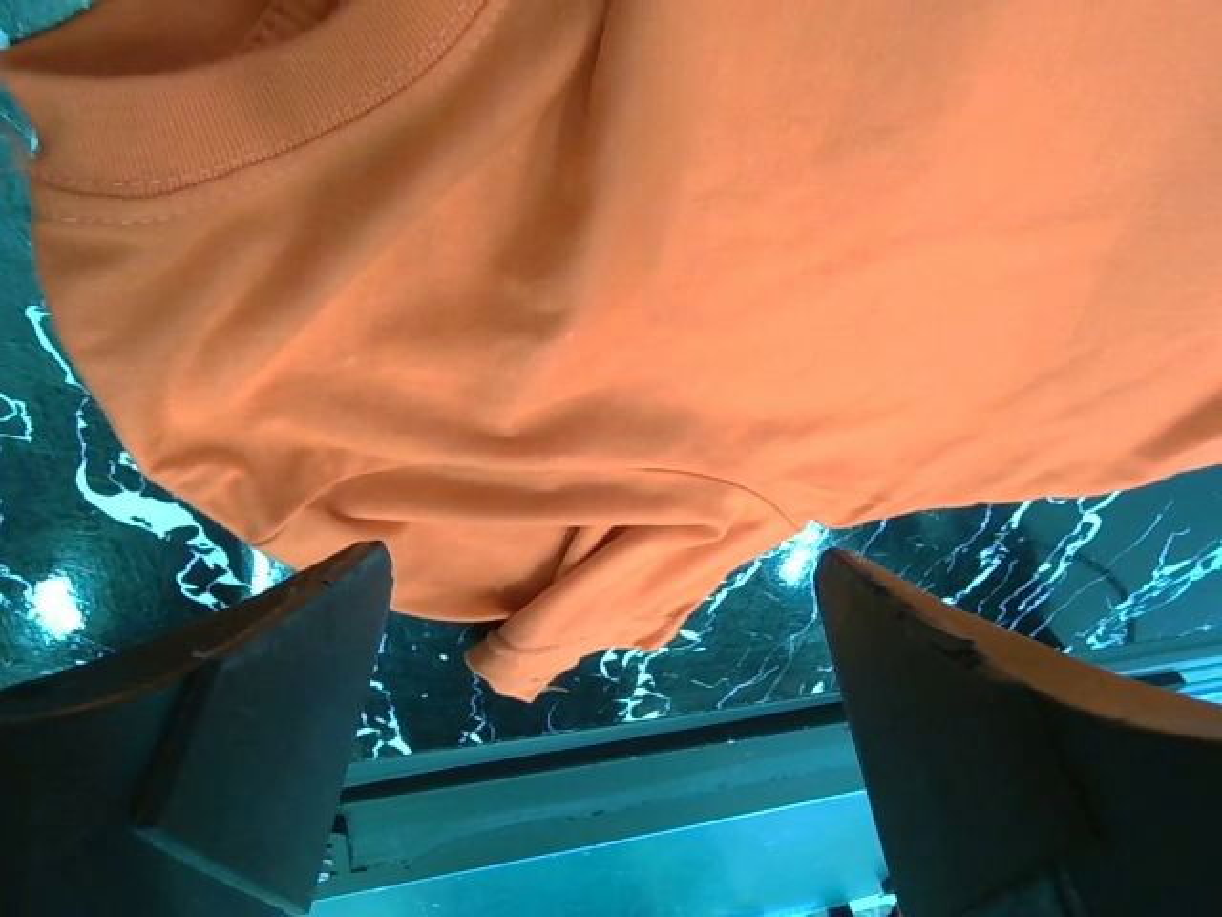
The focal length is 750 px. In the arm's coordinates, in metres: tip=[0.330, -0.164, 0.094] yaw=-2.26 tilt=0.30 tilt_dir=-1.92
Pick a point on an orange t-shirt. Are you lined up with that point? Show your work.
Orange t-shirt: at (569, 297)
Spot straight below the gripper: (528, 344)
Error right in the picture: about 0.013 m
Error up in the picture: about 0.013 m
Picture right, in the arm's axes = (cos(yaw), sin(yaw)) = (cos(-2.26), sin(-2.26)) = (-0.636, -0.772)
Picture up, in the arm's axes = (-sin(yaw), cos(yaw)) = (0.772, -0.636)
Move = error right * picture right + error up * picture up = 0.013 * (-0.636, -0.772) + 0.013 * (0.772, -0.636) = (0.002, -0.018) m
New position = tip + move = (0.330, -0.164) + (0.002, -0.018) = (0.332, -0.182) m
Length of the move = sqrt(0.002^2 + (-0.018)^2) = 0.018 m
Lined up (within 0.02 m)? 0.018 < 0.02, so yes
